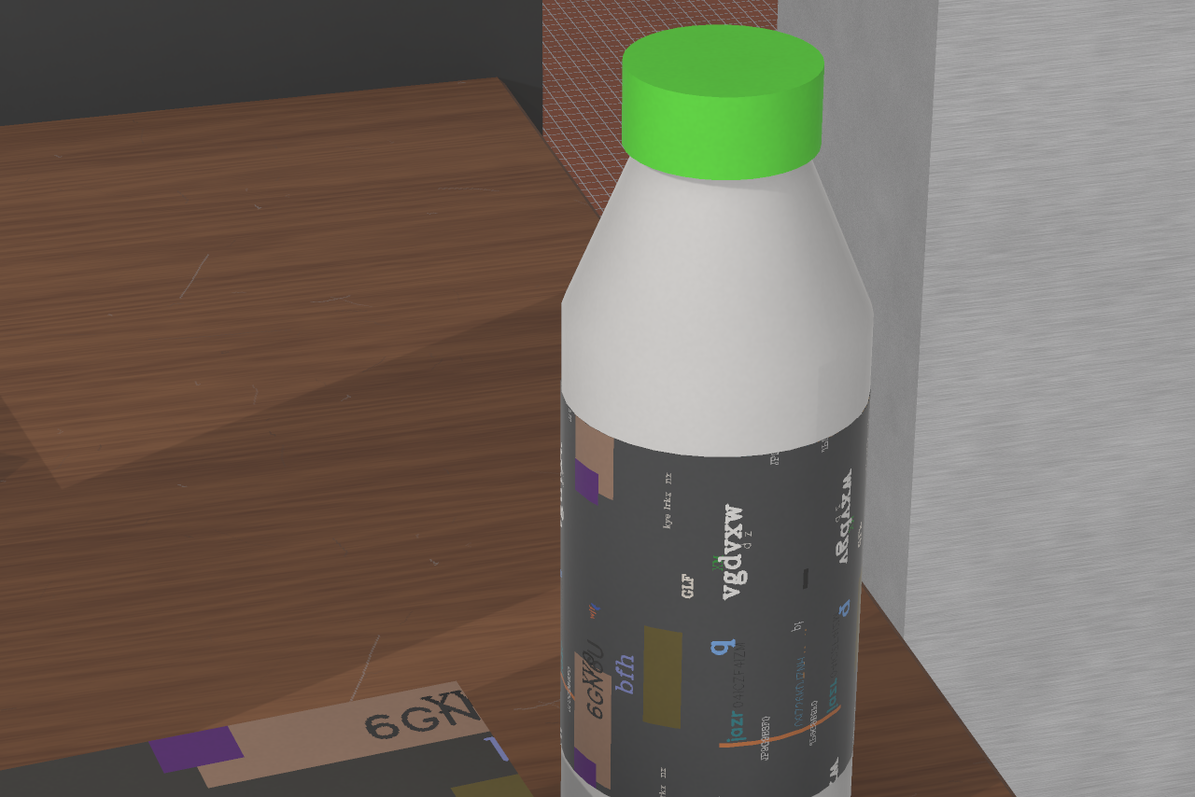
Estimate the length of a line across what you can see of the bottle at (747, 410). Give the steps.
Physical size ≈ 4.7 cm
Edge pixels: (561, 410), (869, 411)
Apparent size = √((869 - 561)² + (411 - 410)²) = 308 px
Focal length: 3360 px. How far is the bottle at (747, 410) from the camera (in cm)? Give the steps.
Depth = focal length × physical size / apparent size = 3360 × 4.7 / 308 = 51.3 cm
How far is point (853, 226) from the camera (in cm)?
161.4
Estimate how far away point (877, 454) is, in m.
1.621
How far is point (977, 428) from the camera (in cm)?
157.5
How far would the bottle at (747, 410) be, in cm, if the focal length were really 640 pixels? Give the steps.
Depth = focal length × physical size / apparent size = 640 × 4.7 / 308 = 9.8 cm
